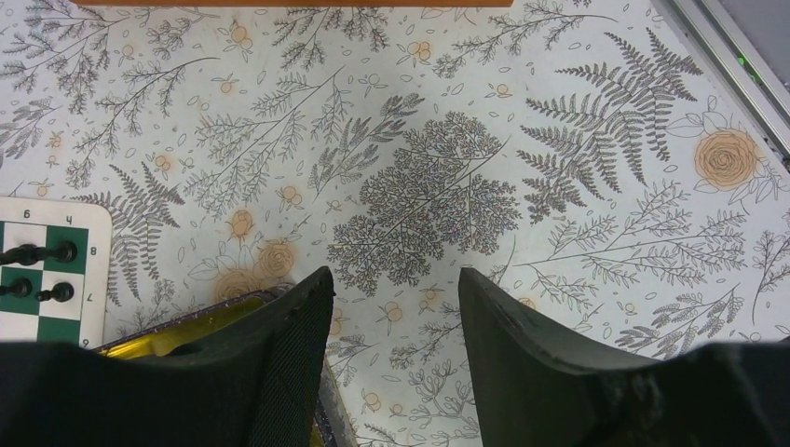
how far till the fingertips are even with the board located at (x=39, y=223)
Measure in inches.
5.1
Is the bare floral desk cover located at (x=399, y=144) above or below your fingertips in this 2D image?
Above
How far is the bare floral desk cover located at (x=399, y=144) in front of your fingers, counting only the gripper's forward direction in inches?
6.2
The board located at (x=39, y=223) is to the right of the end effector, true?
No
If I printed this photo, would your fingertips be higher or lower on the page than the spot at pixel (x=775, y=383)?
Higher
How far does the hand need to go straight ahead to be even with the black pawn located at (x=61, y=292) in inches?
3.2
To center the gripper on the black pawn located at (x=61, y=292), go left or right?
left
